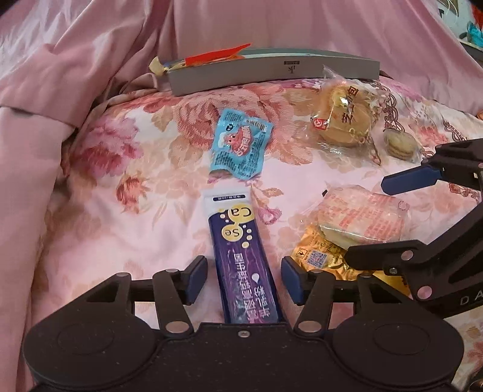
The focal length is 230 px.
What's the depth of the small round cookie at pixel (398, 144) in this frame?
9.1 inches.
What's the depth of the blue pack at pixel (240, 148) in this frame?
9.4 inches.
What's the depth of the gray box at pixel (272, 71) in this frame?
10.1 inches.
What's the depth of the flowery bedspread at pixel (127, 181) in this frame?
8.9 inches.
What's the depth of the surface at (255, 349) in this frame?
2.0 inches.
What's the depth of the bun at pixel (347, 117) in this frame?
8.6 inches.
